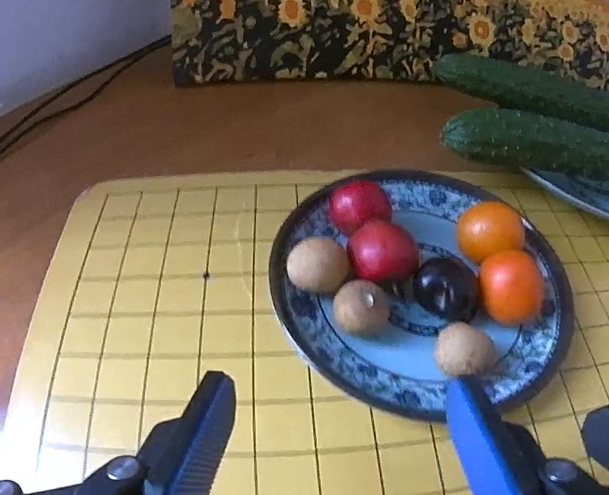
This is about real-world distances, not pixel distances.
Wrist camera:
What's the spatial distance between pixel column 45, row 435 and pixel column 311, row 284?
Answer: 0.14 meters.
Checking: how far is pixel column 84, row 140 from my camera right now?
Answer: 0.31 meters.
What's the depth to pixel column 311, row 284?
Answer: 0.19 meters.
